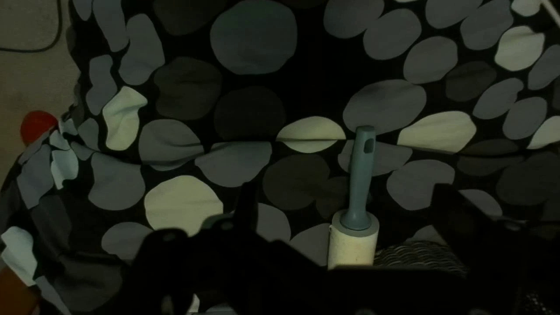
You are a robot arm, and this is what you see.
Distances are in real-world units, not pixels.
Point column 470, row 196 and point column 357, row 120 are 20.2 centimeters apart.
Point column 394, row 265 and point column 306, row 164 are 20.1 centimeters apart.
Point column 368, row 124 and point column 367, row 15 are 11.7 centimeters apart.
